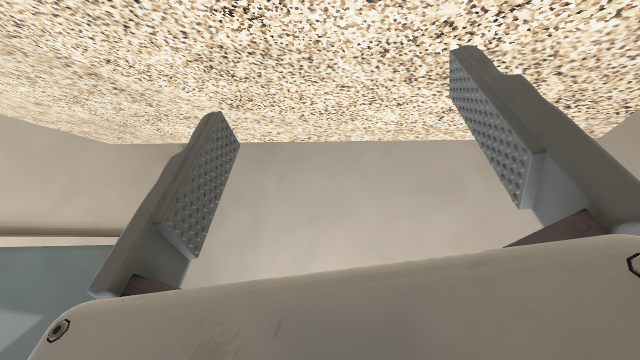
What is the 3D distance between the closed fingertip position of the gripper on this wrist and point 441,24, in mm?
247

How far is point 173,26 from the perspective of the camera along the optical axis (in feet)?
1.224

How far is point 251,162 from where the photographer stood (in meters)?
2.126

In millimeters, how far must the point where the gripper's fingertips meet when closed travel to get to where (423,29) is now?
248

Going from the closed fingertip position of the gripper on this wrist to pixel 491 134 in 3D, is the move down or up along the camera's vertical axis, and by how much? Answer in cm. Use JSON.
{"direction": "down", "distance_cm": 2.1}

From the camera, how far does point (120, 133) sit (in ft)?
3.339

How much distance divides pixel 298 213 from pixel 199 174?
179.4 cm

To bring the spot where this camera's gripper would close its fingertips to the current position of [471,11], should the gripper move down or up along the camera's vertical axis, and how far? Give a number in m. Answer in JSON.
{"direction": "up", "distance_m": 0.128}

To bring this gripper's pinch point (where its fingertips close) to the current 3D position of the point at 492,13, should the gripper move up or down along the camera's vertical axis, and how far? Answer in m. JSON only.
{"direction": "up", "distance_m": 0.126}

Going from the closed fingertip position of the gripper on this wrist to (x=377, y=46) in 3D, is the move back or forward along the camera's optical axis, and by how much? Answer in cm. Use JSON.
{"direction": "forward", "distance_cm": 22.4}

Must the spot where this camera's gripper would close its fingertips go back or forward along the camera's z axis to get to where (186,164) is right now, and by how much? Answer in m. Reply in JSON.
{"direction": "back", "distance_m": 0.025}

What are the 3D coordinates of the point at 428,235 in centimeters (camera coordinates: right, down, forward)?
(56.1, 28.7, 155.6)

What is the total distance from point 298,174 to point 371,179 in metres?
0.486

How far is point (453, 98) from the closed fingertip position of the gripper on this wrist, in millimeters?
53

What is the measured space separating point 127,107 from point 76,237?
1.462 meters

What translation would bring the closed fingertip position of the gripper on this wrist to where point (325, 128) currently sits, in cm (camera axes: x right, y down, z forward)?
(0.7, -8.5, 56.6)

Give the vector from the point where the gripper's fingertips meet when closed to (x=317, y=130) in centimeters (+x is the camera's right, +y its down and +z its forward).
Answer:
(-1.2, -8.4, 58.9)

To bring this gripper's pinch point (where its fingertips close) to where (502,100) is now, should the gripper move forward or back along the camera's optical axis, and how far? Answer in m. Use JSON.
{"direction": "back", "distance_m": 0.052}

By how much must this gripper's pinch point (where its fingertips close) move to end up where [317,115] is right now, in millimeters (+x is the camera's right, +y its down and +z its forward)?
(-11, -99, 486)

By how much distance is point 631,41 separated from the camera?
0.308 meters
